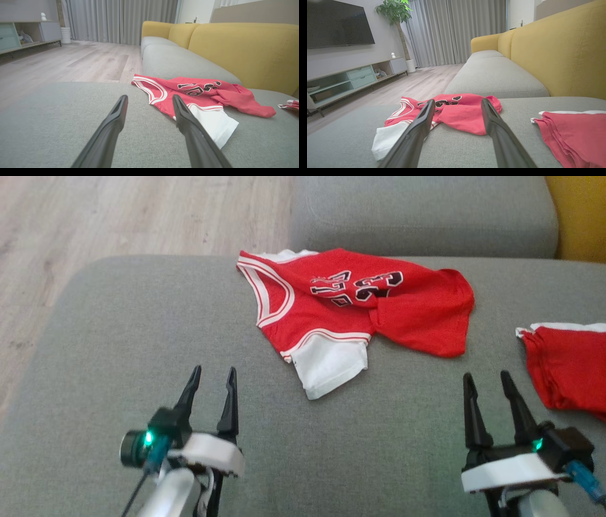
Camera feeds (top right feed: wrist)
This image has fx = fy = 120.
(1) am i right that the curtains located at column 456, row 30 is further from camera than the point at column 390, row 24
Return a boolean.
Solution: true
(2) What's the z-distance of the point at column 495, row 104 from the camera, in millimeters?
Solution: 346 millimeters
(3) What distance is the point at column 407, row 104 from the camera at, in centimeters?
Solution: 47.0 centimeters
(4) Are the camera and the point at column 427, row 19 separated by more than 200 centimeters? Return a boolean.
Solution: true
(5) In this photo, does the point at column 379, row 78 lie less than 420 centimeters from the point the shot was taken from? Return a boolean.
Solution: true
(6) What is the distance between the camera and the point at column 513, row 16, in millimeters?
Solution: 2281 millimeters
